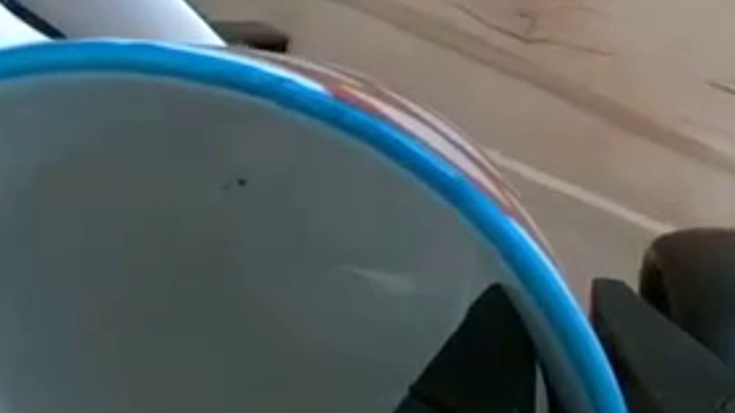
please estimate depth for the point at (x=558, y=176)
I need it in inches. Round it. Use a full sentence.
The distance from the camera to the point at (x=558, y=176) is 9 inches.
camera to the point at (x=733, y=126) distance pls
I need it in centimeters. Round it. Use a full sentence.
In this image, the depth of the point at (x=733, y=126) is roughly 23 centimeters.
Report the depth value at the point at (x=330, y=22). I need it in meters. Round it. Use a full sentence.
Along the camera's viewing axis, the point at (x=330, y=22) is 0.24 meters out.
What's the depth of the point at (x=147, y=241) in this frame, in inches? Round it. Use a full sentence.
The point at (x=147, y=241) lies at roughly 5 inches from the camera.
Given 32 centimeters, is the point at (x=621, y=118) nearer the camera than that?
Yep.
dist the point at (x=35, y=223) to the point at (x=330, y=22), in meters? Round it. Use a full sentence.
Taking depth into account, the point at (x=35, y=223) and the point at (x=330, y=22) are 0.14 meters apart.
